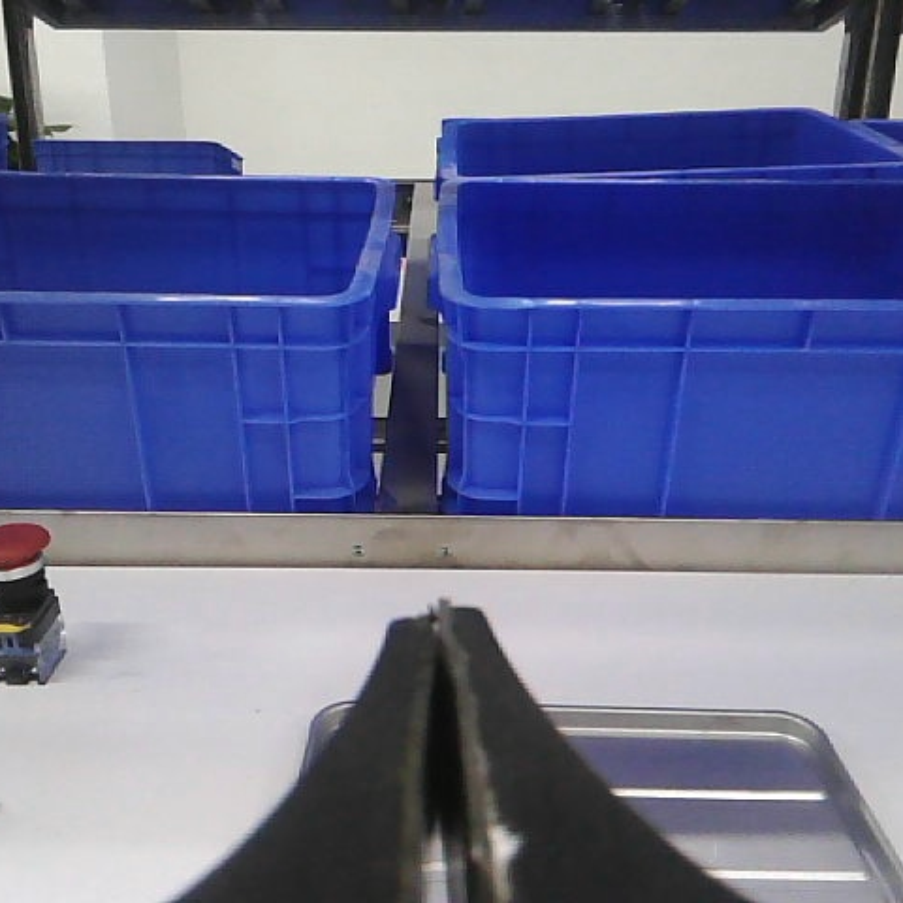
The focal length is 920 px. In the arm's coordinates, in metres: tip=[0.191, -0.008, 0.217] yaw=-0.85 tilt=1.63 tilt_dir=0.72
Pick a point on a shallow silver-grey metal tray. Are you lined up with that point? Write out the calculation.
Shallow silver-grey metal tray: at (751, 791)
Where the gripper would land if lowered vertically: below the image
Offset right in the image ~ 0.127 m
Offset up in the image ~ 0.233 m
Image right, in the arm's axes = (cos(yaw), sin(yaw)) = (cos(-0.85), sin(-0.85)) = (0.660, -0.751)
Image up, in the arm's axes = (-sin(yaw), cos(yaw)) = (0.751, 0.660)
Move = offset right * image right + offset up * image up = 0.127 * (0.660, -0.751) + 0.233 * (0.751, 0.660) = (0.259, 0.058) m
Target = tip + move = (0.191, -0.008) + (0.259, 0.058) = (0.450, 0.050) m
Distance to move = sqrt(0.259**2 + 0.058**2) = 0.265 m
Lined up (within 0.02 m)? 0.265 >= 0.02, so no
